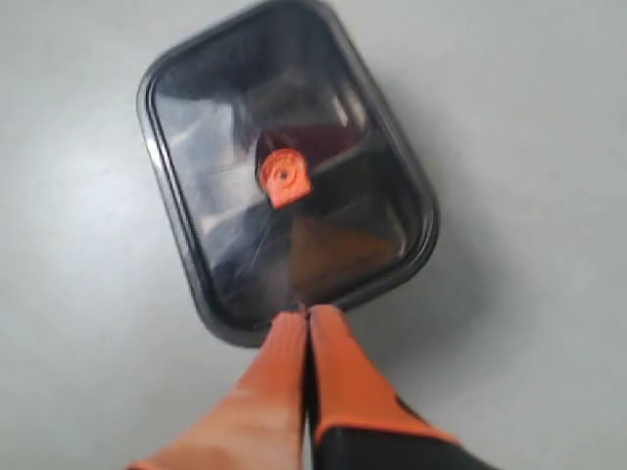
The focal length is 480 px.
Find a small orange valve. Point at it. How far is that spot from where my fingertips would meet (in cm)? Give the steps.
Where the fingertips would meet: pixel (309, 342), depth ≈ 12.0 cm
Small orange valve: pixel (284, 178), depth ≈ 29.8 cm
Forward = object depth - fingertip depth = 29.8 - 12.0 = 17.8 cm
Right of the fingertips ≈ -1.6 cm
Down from the fingertips ≈ -5.4 cm
Total distance = √(forward² + right² + down²) = √(17.8² + (-1.6)² + (-5.4)²) = 18.7 cm
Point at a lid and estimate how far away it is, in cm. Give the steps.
Pixel: (297, 195)
Edge pixels: (168, 210), (391, 121)
Size in pixels = √((391 - 168)² + (210 - 121)²) = 240 px
Physical size ≈ 14.8 cm
Depth = focal length × physical size / size in pixels = 480 × 14.8 / 240 = 29.6 cm
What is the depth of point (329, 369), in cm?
8.7
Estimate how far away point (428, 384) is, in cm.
31.0
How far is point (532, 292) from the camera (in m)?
0.31
